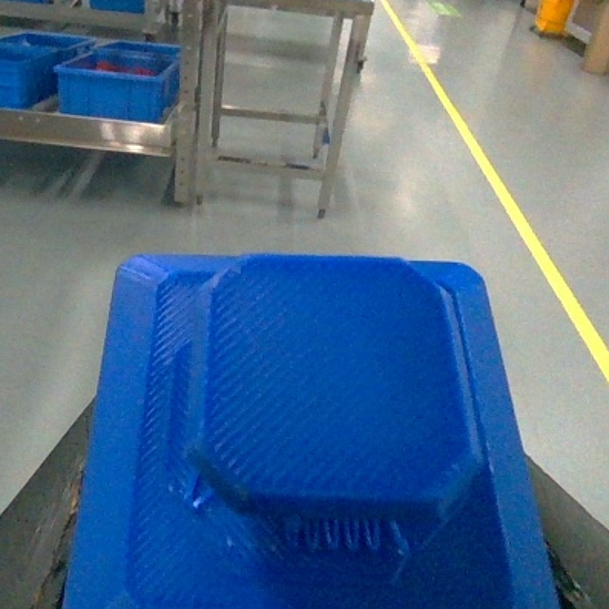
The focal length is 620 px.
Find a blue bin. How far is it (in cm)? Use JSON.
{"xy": [289, 464], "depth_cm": 6.1}
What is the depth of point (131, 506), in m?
0.063
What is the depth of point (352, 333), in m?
0.068
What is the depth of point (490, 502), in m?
0.065
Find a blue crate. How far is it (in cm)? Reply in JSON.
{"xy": [125, 95], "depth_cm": 200.5}
